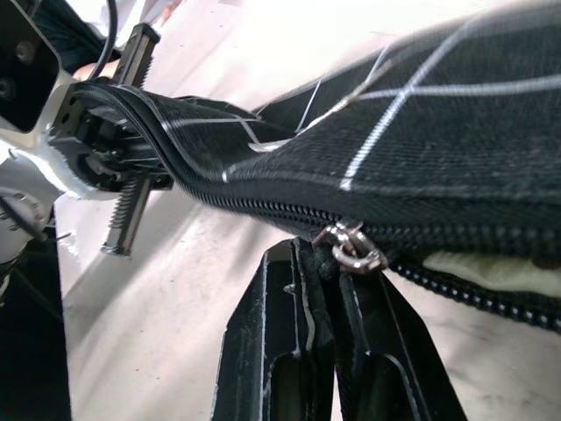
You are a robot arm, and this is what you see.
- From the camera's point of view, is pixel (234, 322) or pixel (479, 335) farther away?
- pixel (479, 335)
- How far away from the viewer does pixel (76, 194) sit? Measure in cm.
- about 17.8 centimeters
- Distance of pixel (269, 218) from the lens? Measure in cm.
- about 8.5 centimeters
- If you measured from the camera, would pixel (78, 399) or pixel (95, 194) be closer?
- pixel (95, 194)
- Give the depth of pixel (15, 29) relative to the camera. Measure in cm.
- about 13.1 centimeters
